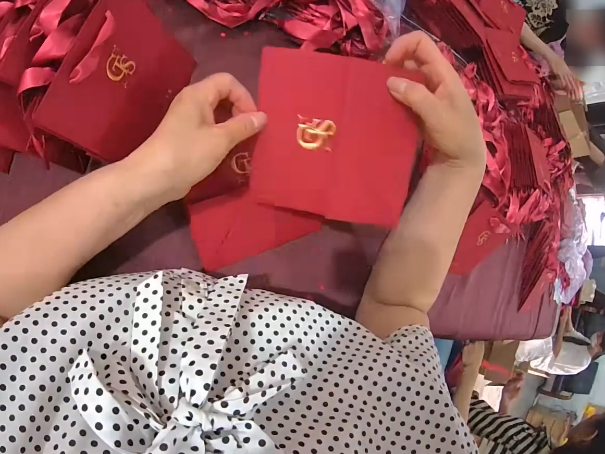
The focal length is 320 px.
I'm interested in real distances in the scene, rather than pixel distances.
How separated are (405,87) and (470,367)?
0.84 meters

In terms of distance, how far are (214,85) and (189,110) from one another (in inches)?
1.27

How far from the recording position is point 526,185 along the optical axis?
1.881 ft

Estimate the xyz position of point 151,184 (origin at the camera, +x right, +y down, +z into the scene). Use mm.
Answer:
(-100, -29, 195)

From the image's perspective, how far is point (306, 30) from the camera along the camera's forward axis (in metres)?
0.33

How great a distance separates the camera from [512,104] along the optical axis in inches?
23.72

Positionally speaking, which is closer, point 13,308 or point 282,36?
point 13,308

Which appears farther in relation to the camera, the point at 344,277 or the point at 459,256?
the point at 459,256

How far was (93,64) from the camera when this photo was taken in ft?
0.54

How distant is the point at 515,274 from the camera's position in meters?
0.67

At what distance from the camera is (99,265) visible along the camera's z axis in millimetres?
239

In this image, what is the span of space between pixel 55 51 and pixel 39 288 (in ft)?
0.55

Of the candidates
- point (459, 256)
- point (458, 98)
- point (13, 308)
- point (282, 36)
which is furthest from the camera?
point (459, 256)

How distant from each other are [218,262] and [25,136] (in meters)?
0.21

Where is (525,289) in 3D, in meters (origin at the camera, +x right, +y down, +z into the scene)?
(0.605, 0.155, 0.685)

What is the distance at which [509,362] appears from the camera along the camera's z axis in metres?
1.50

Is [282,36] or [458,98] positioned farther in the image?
[282,36]

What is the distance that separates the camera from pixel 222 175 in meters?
0.29

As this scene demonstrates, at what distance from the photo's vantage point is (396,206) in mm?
276

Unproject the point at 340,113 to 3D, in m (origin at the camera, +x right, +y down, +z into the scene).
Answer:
(0.034, -0.093, 0.251)

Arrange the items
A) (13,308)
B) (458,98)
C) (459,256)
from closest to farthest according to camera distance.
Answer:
(13,308)
(458,98)
(459,256)

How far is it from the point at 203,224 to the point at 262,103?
0.12 meters

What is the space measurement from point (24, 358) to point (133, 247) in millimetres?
157
